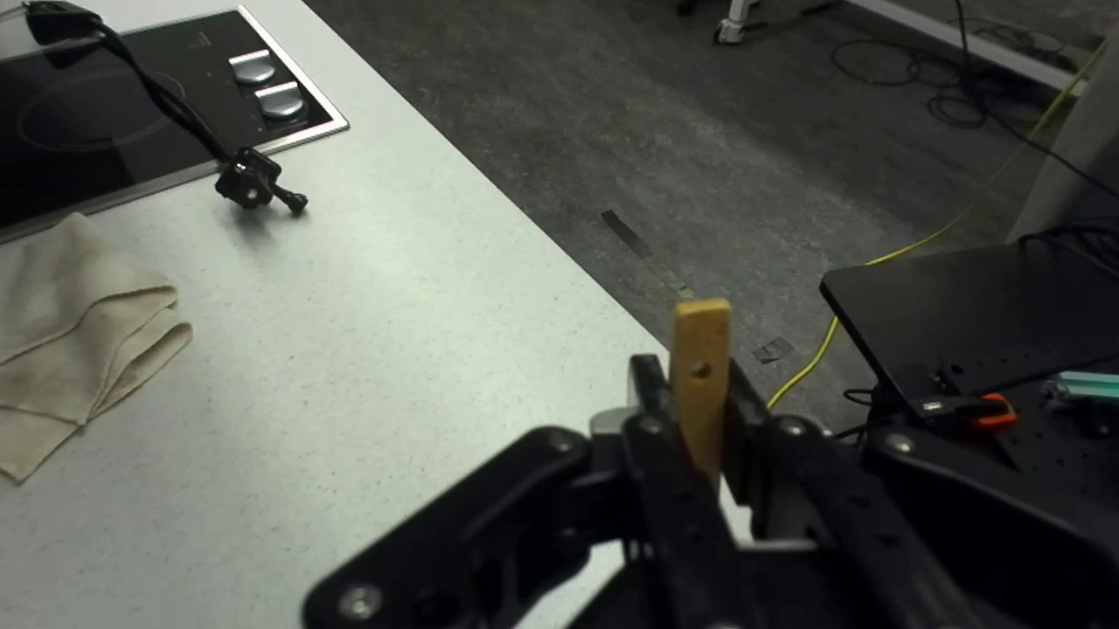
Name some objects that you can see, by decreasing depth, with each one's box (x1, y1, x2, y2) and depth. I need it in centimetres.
1. black cable: [947, 17, 1067, 56], 248.1 cm
2. black cable: [831, 0, 1119, 200], 240.0 cm
3. black cable: [94, 20, 233, 164], 60.5 cm
4. black cooktop: [0, 8, 348, 239], 57.7 cm
5. teal tool: [1047, 371, 1119, 400], 56.0 cm
6. beige cloth: [0, 214, 192, 481], 42.6 cm

